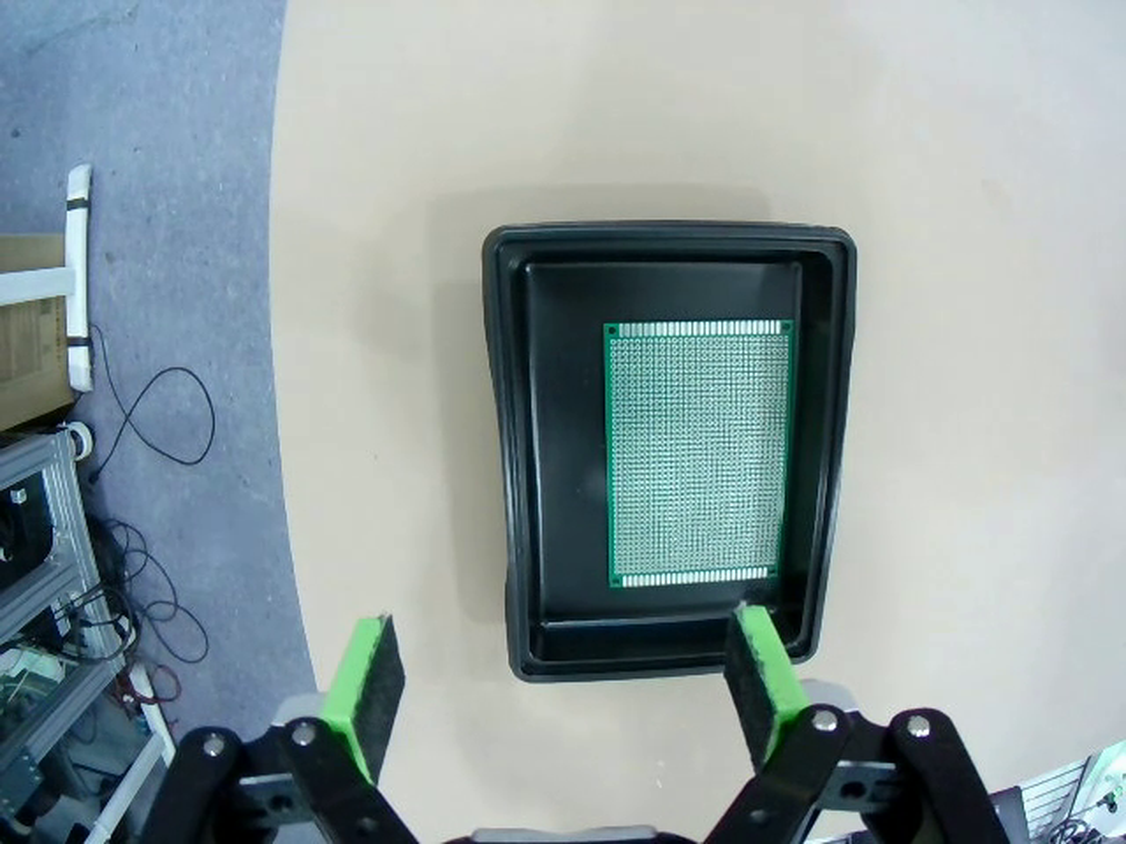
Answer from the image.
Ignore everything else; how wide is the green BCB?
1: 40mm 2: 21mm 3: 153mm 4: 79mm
4

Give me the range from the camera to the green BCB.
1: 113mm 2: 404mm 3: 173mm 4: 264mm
4

